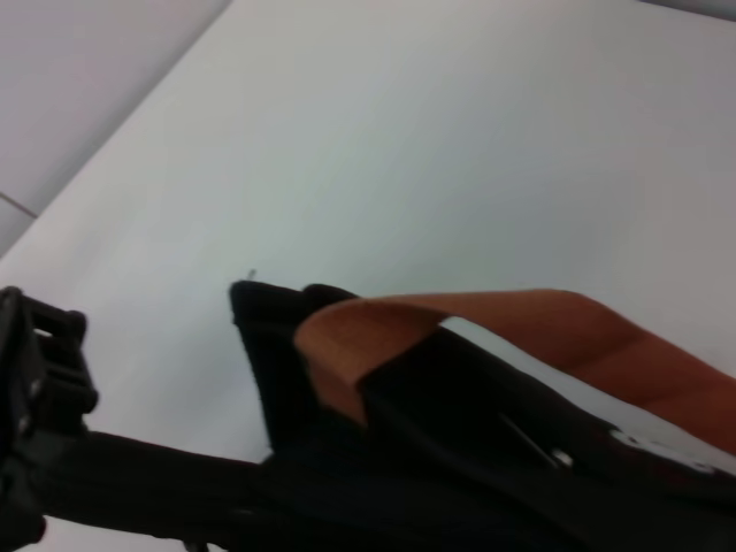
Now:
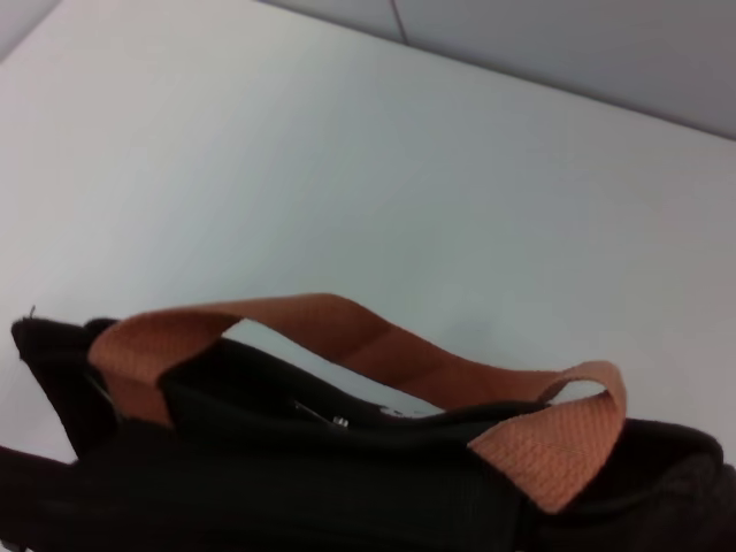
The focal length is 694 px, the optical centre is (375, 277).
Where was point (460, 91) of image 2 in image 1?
[698, 43]
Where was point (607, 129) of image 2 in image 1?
out of view
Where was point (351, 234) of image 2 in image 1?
[557, 211]
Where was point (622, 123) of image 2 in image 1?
out of view
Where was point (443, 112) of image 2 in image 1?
[675, 68]
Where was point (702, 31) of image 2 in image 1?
out of view
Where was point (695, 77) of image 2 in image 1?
out of view
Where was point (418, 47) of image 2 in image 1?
out of view
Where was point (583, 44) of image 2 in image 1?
out of view
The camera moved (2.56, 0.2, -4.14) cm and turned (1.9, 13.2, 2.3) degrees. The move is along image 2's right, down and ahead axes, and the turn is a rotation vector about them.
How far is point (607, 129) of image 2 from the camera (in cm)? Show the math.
Match in image 1: out of view, so can't triangulate
Depth by eye ≈ 44.6 cm
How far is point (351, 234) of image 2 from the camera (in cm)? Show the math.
Match in image 1: (557, 211)
Lens distortion: small
Without the rotation = (557, 211) rotated by (-1.9, -13.2, -2.3) degrees = (391, 232)
Parallax in x = 391 − 351 = 40 px
Pixels from centre = 391 − 375 = 16 px
Depth = (focal length × move right − pixels from centre × move ahead) ÷ parallax = (694 × 2.56 − 16 × (-4.14)) ÷ 40 = (1776.64 − (-66.24)) ÷ 40 = 1842.88 ÷ 40 = 46.1 cm
